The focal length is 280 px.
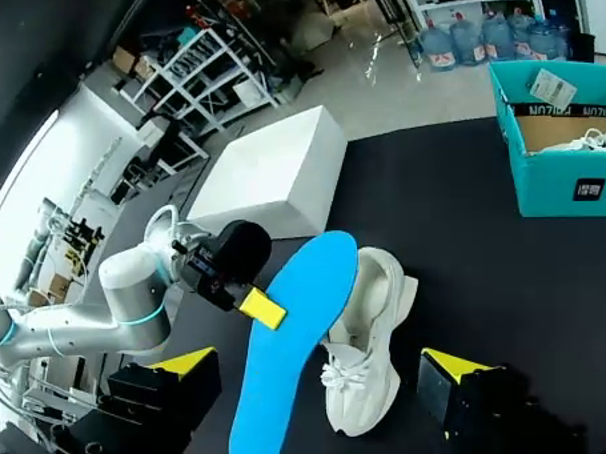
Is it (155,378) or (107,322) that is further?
(107,322)

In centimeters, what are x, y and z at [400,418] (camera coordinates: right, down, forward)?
(14.2, 28.3, 32.6)

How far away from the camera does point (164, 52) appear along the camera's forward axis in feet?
9.373

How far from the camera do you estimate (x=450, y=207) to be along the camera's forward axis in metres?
0.474

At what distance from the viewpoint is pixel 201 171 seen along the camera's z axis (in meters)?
1.329

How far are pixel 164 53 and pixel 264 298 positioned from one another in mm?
4009

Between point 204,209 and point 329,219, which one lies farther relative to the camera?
point 204,209

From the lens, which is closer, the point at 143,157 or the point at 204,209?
the point at 204,209

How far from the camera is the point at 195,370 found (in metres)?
0.080

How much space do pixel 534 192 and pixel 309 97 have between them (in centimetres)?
307.6

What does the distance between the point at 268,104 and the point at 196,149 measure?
117.0 centimetres

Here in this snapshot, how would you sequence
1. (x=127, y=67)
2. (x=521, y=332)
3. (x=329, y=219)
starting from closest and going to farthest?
(x=521, y=332), (x=329, y=219), (x=127, y=67)

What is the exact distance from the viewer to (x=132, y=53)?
3182 millimetres

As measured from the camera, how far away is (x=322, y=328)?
0.738ft

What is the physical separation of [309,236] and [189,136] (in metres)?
4.444

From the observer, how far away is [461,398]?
0.062 m

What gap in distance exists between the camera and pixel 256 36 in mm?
2949

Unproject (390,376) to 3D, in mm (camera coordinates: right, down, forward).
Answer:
(129, 220, 358)

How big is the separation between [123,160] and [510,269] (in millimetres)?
4696

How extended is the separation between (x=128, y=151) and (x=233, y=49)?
2295 mm

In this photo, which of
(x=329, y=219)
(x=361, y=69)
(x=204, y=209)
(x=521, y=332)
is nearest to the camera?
(x=521, y=332)

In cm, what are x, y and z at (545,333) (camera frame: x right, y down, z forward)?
(34.8, 14.5, 26.7)

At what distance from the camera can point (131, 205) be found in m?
2.023
